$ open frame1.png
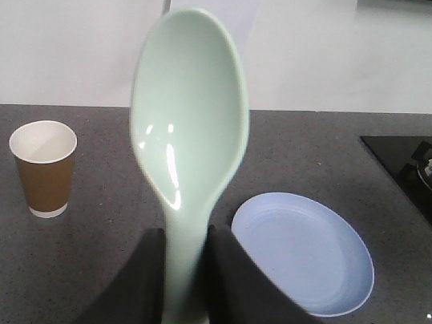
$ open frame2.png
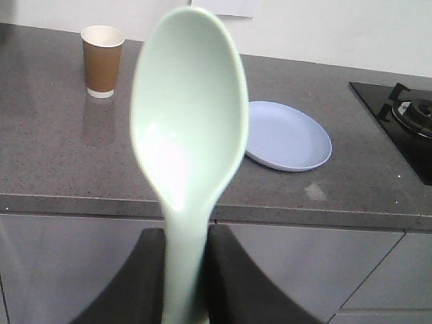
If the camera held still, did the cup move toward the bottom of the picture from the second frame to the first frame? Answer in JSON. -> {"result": "yes"}
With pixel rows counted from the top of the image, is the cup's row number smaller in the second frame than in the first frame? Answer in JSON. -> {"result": "yes"}
